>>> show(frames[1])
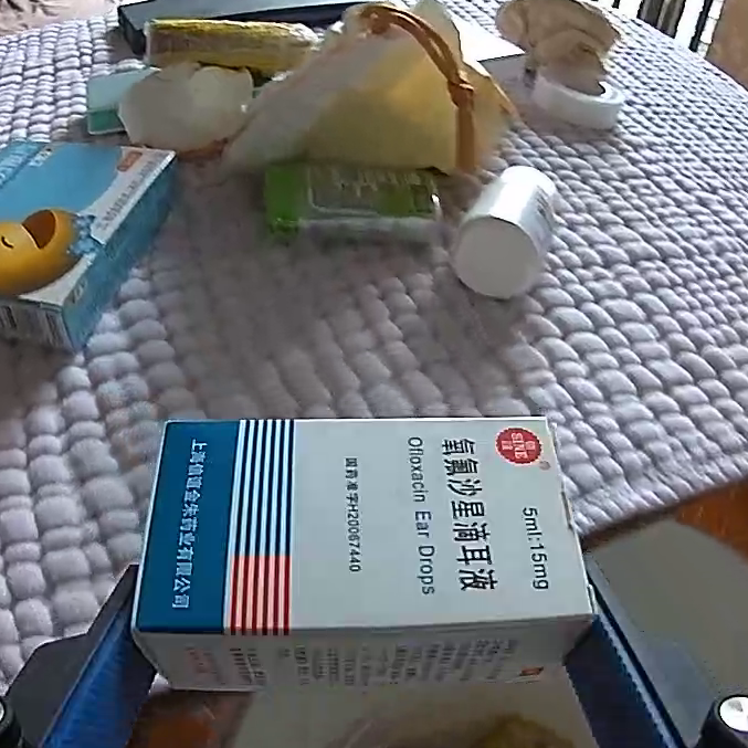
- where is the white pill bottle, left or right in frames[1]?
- right
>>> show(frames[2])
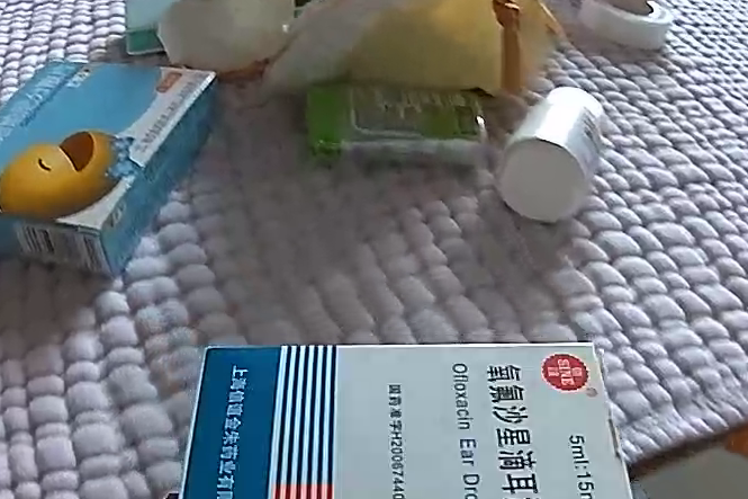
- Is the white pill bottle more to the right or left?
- right
